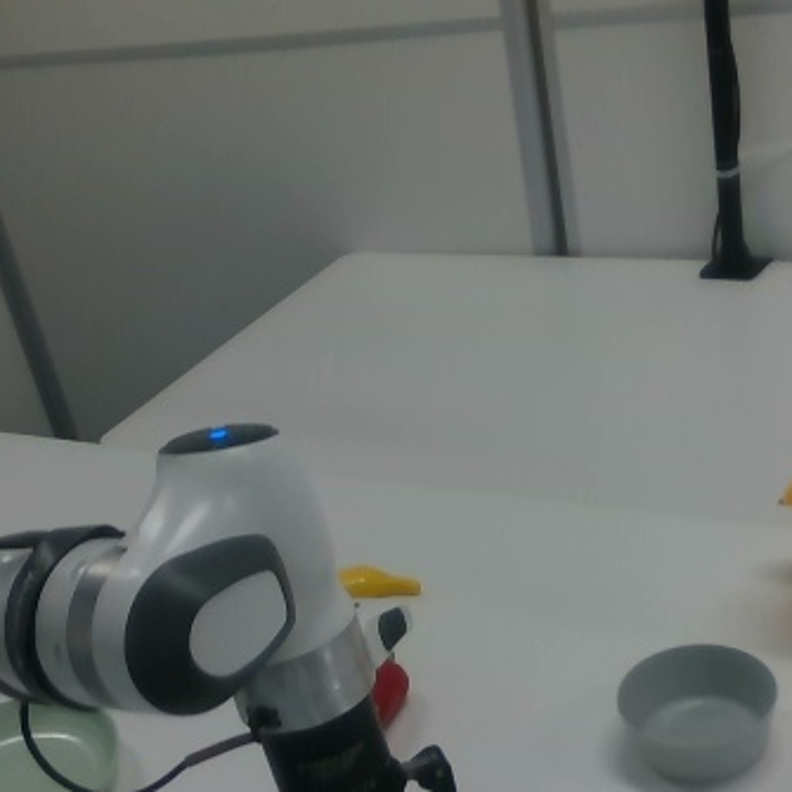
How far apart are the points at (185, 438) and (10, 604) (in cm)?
13.1
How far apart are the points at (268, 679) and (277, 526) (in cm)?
9.4
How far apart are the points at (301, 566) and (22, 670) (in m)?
0.163
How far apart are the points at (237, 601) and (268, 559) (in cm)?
3.3
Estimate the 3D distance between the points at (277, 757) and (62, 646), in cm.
16.7
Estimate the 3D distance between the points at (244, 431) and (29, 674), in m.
0.178
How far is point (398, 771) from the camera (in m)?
0.906
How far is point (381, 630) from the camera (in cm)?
89.0
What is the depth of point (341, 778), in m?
0.865
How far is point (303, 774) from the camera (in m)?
0.862
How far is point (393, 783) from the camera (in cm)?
90.6
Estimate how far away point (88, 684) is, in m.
0.757
